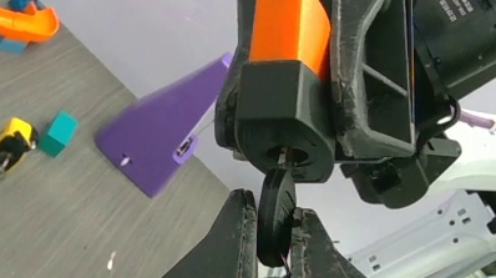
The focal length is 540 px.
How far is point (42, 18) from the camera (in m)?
0.694
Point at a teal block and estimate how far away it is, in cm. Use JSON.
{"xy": [56, 140], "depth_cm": 60.9}
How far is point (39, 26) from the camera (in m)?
0.681
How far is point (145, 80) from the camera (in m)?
0.854
